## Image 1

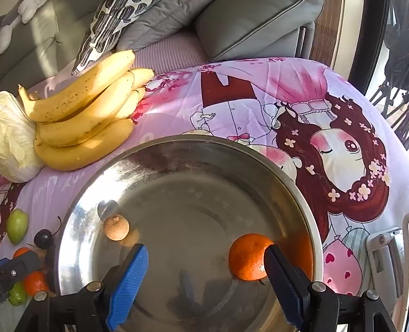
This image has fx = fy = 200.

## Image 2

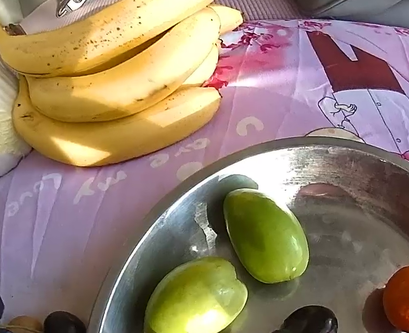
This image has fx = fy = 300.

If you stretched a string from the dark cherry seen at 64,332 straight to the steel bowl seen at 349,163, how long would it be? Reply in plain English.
Straight-line distance, the dark cherry seen at 64,332 to the steel bowl seen at 349,163: 7.6 inches.

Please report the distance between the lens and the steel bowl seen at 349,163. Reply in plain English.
From the lens, the steel bowl seen at 349,163 is about 6.4 inches away.

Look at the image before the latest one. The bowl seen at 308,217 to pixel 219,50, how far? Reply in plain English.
Going straight from the bowl seen at 308,217 to pixel 219,50 covers 14.8 inches.

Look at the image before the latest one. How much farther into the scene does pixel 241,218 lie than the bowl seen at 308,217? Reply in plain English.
The range offset of pixel 241,218 beyond the bowl seen at 308,217 is 1.6 inches.

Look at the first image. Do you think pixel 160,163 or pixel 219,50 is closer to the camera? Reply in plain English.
Of pixel 160,163 and pixel 219,50, the lower depth value goes to pixel 160,163.

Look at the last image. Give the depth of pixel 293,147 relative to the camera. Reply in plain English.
Relative to the camera, pixel 293,147 sits at a depth of 6.6 inches.

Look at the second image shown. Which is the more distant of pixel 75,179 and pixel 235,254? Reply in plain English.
Comparing pixel 235,254 and pixel 75,179, the more distant object is pixel 75,179.

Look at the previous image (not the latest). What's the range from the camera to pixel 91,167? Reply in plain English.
Looking through the camera, pixel 91,167 is about 9.7 inches away.

